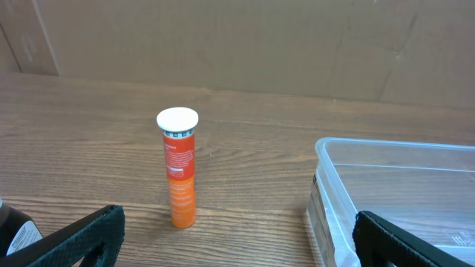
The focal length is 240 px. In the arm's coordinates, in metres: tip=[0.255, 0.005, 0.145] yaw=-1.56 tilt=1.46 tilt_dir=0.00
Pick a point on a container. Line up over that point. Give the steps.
Container: at (404, 180)
Going straight down, the gripper lands: below the picture
Offset right in the picture ≈ 0.217 m
Offset up in the picture ≈ 0.157 m
Picture right, in the arm's axes = (cos(yaw), sin(yaw)) = (cos(-1.56), sin(-1.56)) = (0.011, -1.000)
Picture up, in the arm's axes = (-sin(yaw), cos(yaw)) = (1.000, 0.011)
Move = offset right × picture right + offset up × picture up = 0.217 × (0.011, -1.000) + 0.157 × (1.000, 0.011) = (0.159, -0.215) m
Target = tip + move = (0.255, 0.005) + (0.159, -0.215) = (0.414, -0.210) m
Length of the move = √(0.159² + (-0.215)²) = 0.267 m
Lined up already (within 0.02 m)? 0.267 ≥ 0.02, so no
